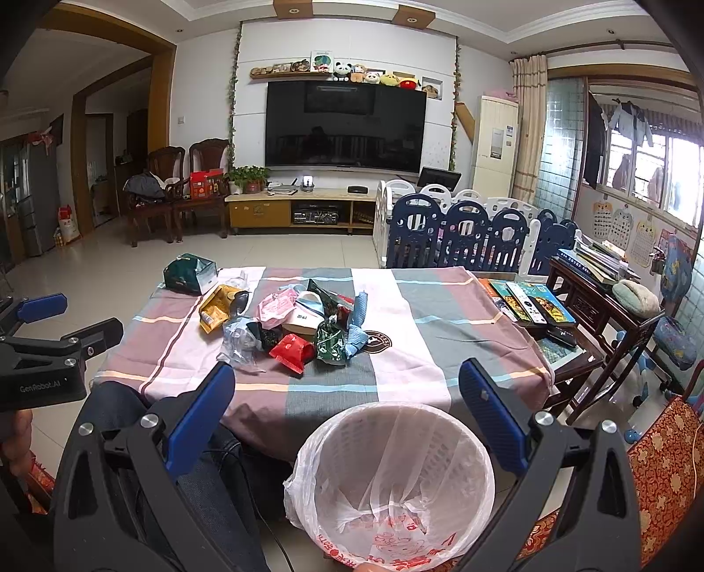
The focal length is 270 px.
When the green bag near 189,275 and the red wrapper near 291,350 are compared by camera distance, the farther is the green bag.
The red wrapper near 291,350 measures 0.061 m across.
